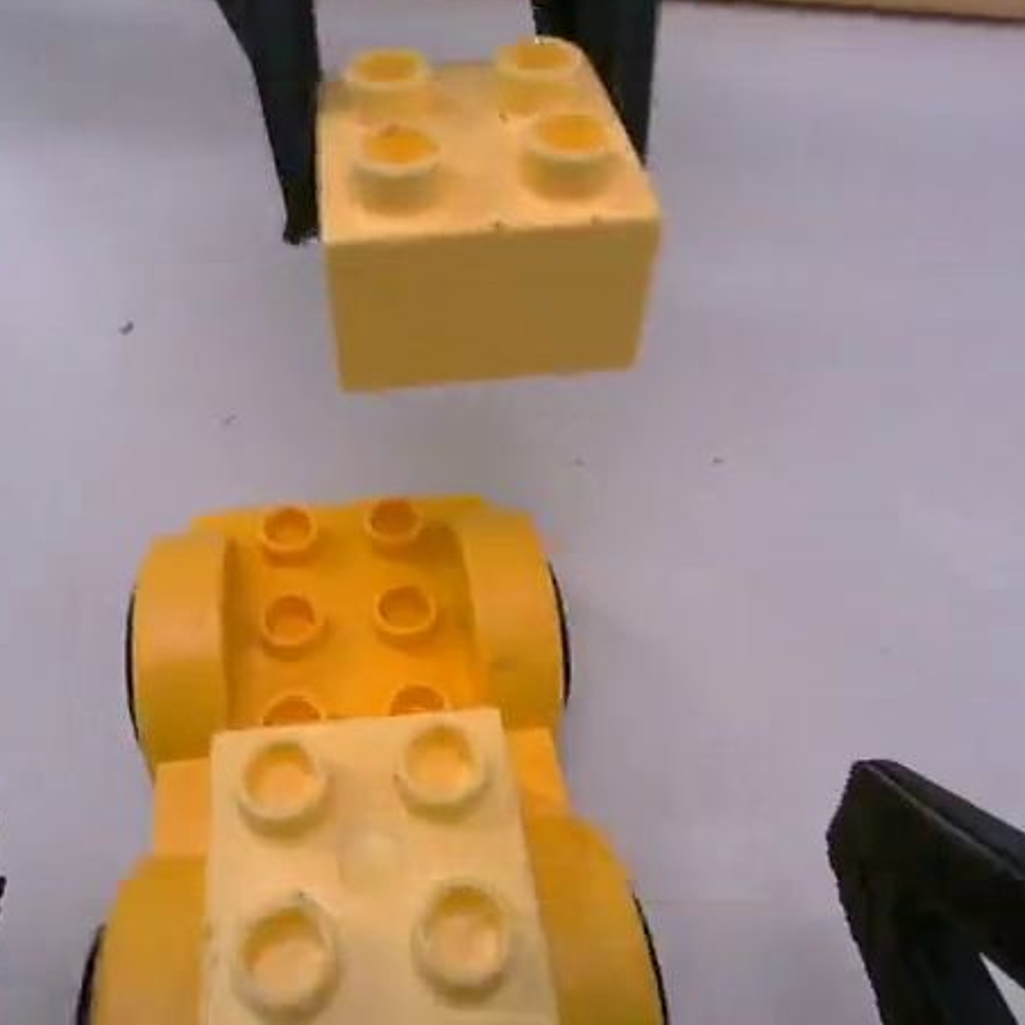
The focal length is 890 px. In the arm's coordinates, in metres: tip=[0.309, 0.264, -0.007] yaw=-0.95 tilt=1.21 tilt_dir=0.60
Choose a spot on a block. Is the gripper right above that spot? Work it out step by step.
Block: pixel (486, 277)
Where the gripper would land: (417, 817)
Error right in the picture ≈ 0.006 m
Error up in the picture ≈ 0.034 m
Picture right, in the arm's axes = (cos(yaw), sin(yaw)) = (cos(-0.95), sin(-0.95)) = (0.582, -0.813)
Picture up, in the arm's axes = (-sin(yaw), cos(yaw)) = (0.813, 0.582)
Move = error right × picture right + error up × picture up = 0.006 × (0.582, -0.813) + 0.034 × (0.813, 0.582) = (0.031, 0.015) m
Target = tip + move = (0.309, 0.264) + (0.031, 0.015) = (0.340, 0.279) m
Distance to move = √(0.031² + 0.015²) = 0.034 m
Lined up (within 0.02 m)? 0.034 ≥ 0.02, so no
